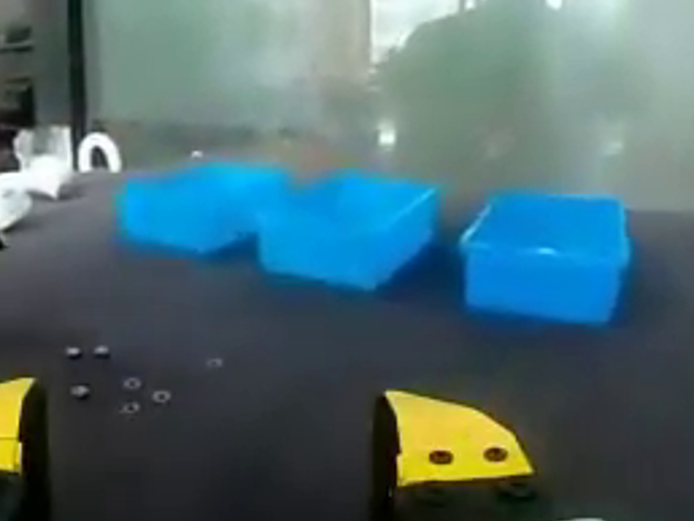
**Question:** Need the farther of the bins at <368, 228> and the fasteners at <133, 384> from the camera. Tell me briefly.
**Answer:** I think the bins.

**Question:** How distant is the bins at <368, 228> from the fasteners at <133, 384>? Tell me briefly.
**Answer:** It's about 8.2 inches.

**Question:** At what distance from the camera does point <692, 155> appear? Tell me briefly.
**Answer:** Approximately 23.0 inches.

